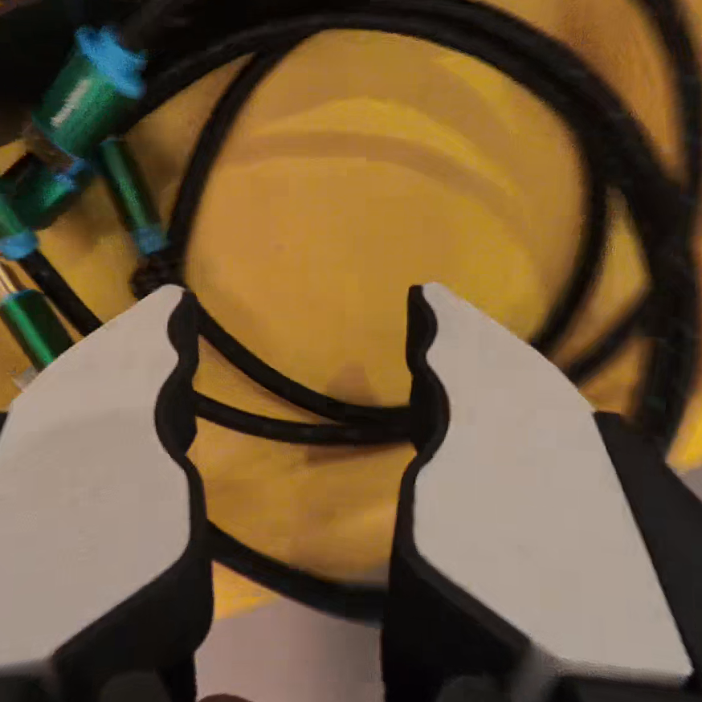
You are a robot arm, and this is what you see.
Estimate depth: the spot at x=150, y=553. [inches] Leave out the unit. 2.8
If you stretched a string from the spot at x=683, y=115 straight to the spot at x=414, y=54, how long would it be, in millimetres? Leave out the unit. 90
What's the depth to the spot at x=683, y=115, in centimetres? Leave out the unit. 13.8
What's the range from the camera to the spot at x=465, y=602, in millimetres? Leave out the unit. 68
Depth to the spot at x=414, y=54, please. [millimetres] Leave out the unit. 200
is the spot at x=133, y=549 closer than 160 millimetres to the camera yes
